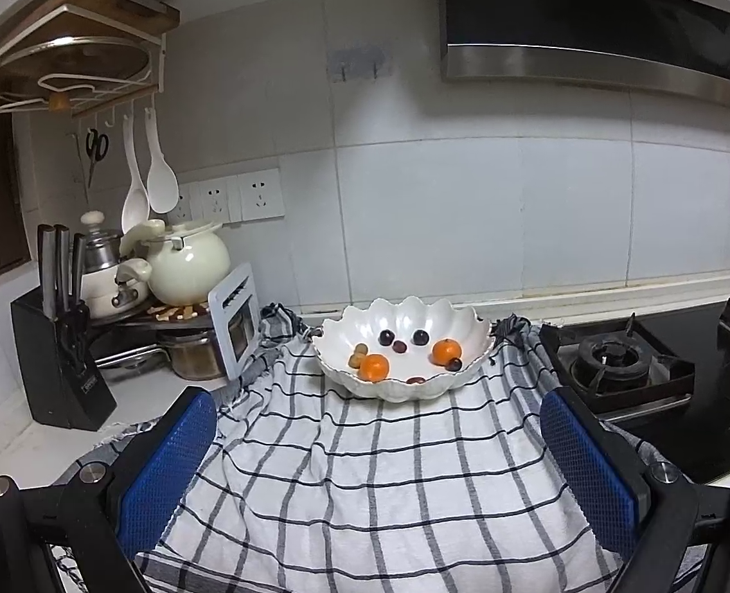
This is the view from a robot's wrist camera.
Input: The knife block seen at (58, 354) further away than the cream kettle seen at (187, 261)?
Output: no
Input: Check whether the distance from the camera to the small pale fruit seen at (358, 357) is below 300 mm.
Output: no
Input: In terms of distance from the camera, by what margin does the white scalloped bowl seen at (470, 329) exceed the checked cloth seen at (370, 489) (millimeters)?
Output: 249 mm
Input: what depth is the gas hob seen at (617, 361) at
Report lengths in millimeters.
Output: 484 mm
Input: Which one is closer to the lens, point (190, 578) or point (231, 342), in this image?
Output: point (190, 578)
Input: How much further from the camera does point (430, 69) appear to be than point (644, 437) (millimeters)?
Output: 217 mm
